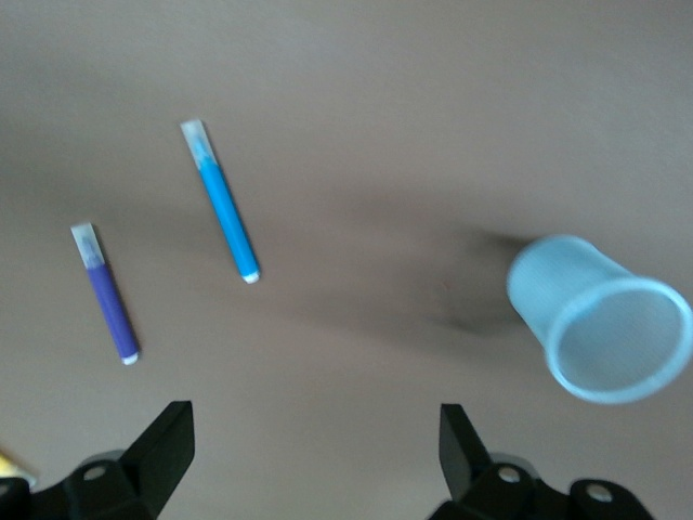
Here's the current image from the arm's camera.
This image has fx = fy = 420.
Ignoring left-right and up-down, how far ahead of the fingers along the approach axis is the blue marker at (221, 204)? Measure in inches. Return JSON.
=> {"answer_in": 7.0}
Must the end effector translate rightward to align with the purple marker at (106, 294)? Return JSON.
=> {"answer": false}
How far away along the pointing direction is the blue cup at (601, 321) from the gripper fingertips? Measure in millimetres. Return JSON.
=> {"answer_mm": 170}
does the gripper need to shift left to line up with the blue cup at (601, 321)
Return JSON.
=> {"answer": false}
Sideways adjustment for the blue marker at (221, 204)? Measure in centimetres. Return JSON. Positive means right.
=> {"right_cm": -8.8}
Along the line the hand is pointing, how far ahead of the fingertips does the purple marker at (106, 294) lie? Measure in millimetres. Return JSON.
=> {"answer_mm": 200}
